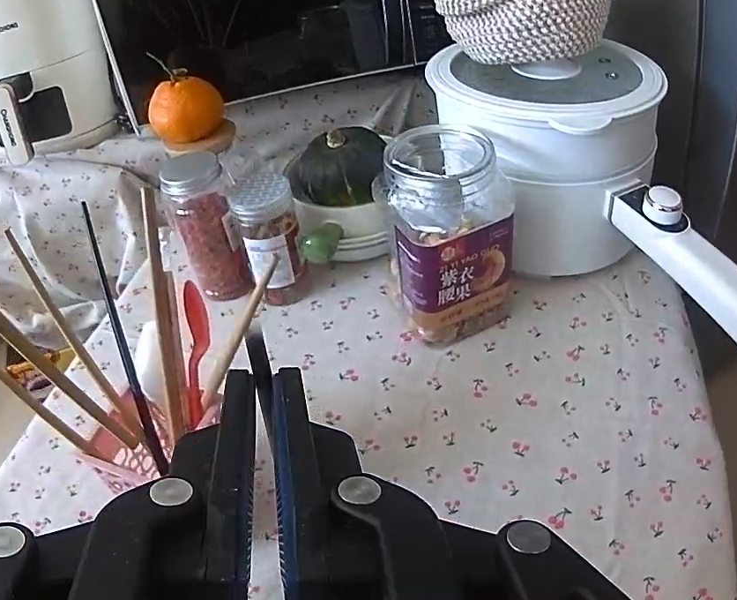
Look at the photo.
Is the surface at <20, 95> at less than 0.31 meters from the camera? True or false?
False.
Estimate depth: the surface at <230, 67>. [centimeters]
It's roughly 60.6 centimeters from the lens.
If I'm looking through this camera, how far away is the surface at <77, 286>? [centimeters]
Its depth is about 74.0 centimeters.
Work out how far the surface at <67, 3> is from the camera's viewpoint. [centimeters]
56.1 centimeters.
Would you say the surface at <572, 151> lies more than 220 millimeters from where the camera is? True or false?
True.
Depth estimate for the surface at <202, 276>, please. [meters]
Roughly 0.525 meters.
